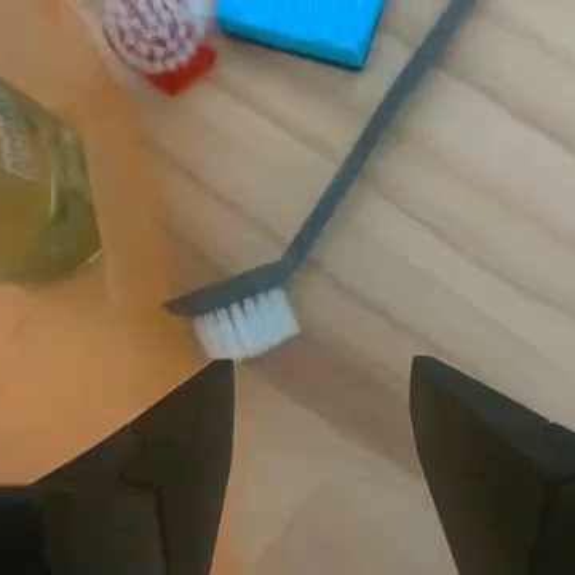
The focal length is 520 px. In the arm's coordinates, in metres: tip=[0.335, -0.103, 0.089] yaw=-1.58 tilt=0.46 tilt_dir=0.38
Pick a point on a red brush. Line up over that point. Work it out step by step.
Red brush: pixel (155, 29)
Spot straight below the gripper: (348, 352)
Error right in the image ≈ -0.070 m
Error up in the image ≈ 0.121 m
Image right, in the arm's axes = (cos(yaw), sin(yaw)) = (cos(-1.58), sin(-1.58)) = (-0.009, -1.000)
Image up, in the arm's axes = (-sin(yaw), cos(yaw)) = (1.000, -0.009)
Move = error right · image right + error up · image up = -0.070 · (-0.009, -1.000) + 0.121 · (1.000, -0.009) = (0.122, 0.069) m
Target = tip + move = (0.335, -0.103) + (0.122, 0.069) = (0.457, -0.034) m
Distance to move = √(0.122² + 0.069²) = 0.140 m
Already lined up (within 0.02 m)? 0.140 ≥ 0.02, so no
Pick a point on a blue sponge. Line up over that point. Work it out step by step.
Blue sponge: pixel (318, 29)
Spot straight below the gripper: (348, 352)
Error right in the image ≈ -0.010 m
Error up in the image ≈ 0.126 m
Image right, in the arm's axes = (cos(yaw), sin(yaw)) = (cos(-1.58), sin(-1.58)) = (-0.009, -1.000)
Image up, in the arm's axes = (-sin(yaw), cos(yaw)) = (1.000, -0.009)
Move = error right · image right + error up · image up = -0.010 · (-0.009, -1.000) + 0.126 · (1.000, -0.009) = (0.126, 0.009) m
Target = tip + move = (0.335, -0.103) + (0.126, 0.009) = (0.461, -0.094) m
Distance to move = √(0.126² + 0.009²) = 0.126 m
Already lined up (within 0.02 m)? 0.126 ≥ 0.02, so no
